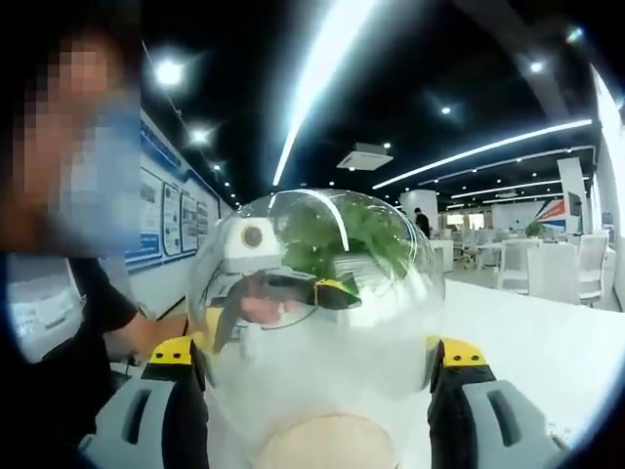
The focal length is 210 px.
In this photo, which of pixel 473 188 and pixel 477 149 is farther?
pixel 473 188

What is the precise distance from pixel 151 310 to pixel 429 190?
6.441 metres

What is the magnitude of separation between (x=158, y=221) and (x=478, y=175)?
20.815 ft

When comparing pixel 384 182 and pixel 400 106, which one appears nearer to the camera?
pixel 400 106

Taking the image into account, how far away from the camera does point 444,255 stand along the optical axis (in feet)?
11.801

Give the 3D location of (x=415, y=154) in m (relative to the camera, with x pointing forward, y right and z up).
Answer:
(3.609, 1.900, 1.717)

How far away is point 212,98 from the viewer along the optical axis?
6.340 ft

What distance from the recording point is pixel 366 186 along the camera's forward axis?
5256mm

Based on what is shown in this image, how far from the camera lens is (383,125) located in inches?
110.77

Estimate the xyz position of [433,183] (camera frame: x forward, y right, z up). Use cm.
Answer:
(468.4, 291.3, 148.1)

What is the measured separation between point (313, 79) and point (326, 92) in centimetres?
44.3

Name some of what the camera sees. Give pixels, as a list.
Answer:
- pale round disc (327, 450)
- cover (312, 294)

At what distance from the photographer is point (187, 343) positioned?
7.8 cm

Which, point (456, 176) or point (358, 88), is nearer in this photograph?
point (358, 88)

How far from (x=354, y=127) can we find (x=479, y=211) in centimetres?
441.3

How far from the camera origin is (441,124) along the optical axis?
8.170 ft

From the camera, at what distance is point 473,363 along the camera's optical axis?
0.059 meters

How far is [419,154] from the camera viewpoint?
358.0 cm
